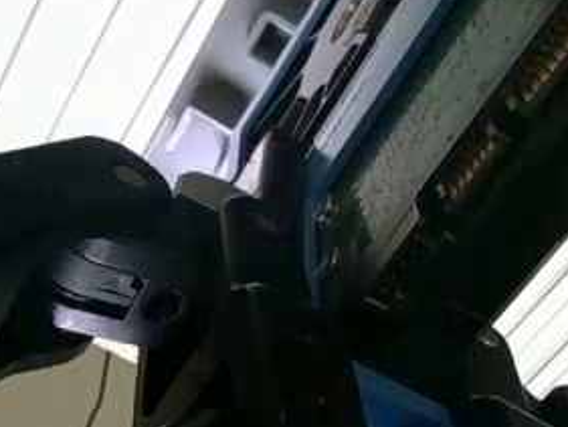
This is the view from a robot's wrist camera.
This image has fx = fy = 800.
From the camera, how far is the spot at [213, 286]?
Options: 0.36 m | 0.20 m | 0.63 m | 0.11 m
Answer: 0.11 m
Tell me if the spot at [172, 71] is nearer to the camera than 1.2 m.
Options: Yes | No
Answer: Yes
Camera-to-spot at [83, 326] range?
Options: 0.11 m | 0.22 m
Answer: 0.11 m
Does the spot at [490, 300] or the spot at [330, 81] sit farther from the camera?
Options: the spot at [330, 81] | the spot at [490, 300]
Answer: the spot at [330, 81]
